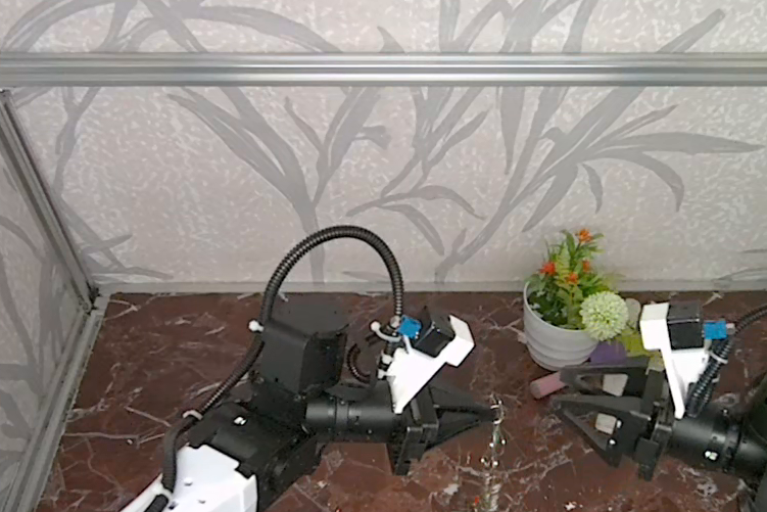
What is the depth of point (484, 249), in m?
1.24
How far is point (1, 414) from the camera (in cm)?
105.0
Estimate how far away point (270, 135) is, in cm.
107.1
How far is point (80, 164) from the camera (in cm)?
110.0
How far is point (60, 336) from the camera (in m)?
1.23
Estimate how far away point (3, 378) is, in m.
1.05
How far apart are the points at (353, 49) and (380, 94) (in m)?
0.07
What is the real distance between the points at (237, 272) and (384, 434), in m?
0.69
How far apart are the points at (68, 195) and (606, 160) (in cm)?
80.7
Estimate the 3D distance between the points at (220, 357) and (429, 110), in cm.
48.2
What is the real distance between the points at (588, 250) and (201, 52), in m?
0.57
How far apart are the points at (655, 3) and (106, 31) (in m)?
0.69
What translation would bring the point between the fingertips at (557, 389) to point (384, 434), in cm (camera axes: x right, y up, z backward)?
-15.6, -3.9, 1.7
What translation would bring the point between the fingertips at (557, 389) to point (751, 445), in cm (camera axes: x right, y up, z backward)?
14.8, -4.3, 6.3
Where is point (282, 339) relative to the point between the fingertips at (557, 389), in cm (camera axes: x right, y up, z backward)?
-23.3, 4.4, 9.7
